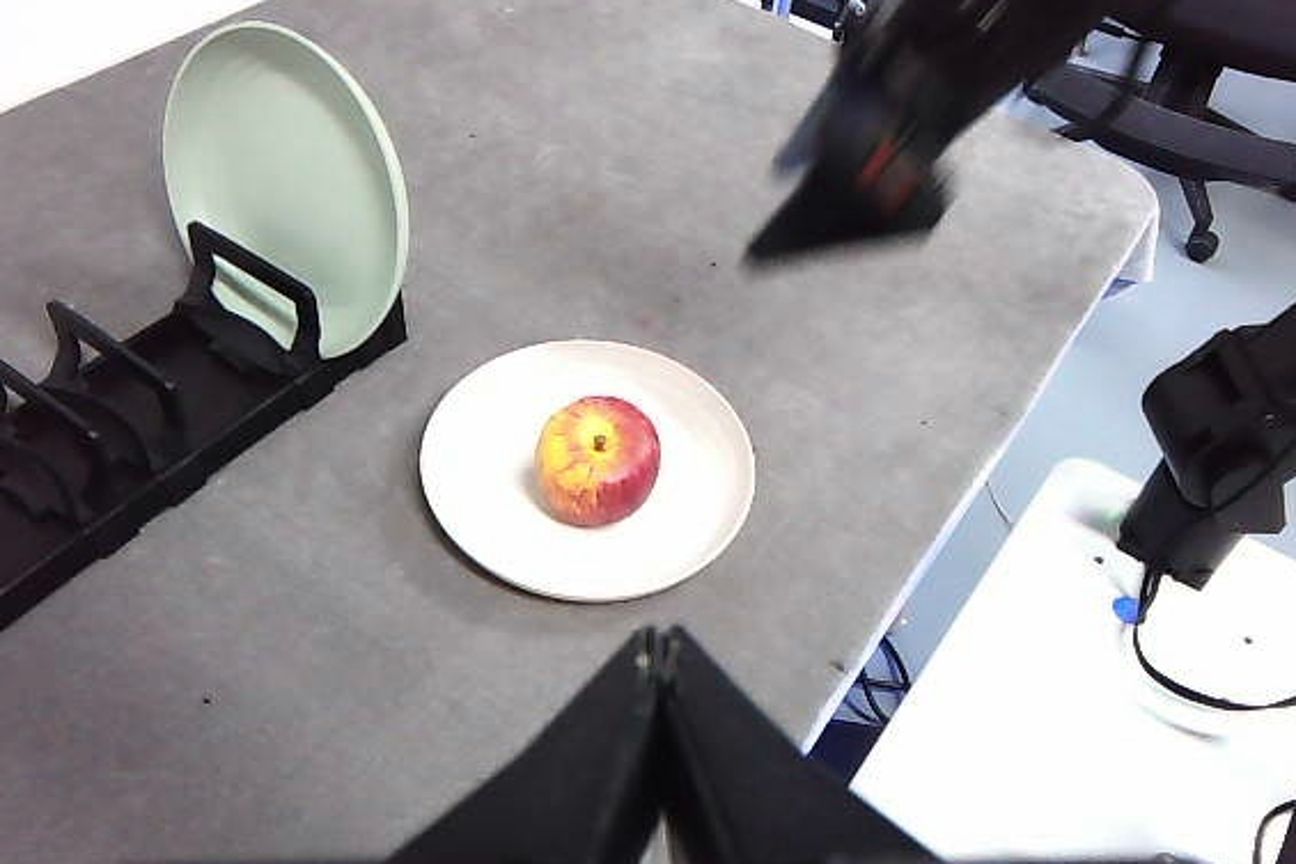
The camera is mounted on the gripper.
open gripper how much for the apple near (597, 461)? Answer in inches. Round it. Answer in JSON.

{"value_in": 3}

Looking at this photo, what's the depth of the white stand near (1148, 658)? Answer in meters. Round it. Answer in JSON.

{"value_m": 0.60}

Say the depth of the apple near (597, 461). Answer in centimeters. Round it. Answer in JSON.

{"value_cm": 58}

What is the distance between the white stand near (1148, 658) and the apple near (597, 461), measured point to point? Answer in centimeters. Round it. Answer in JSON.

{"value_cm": 33}

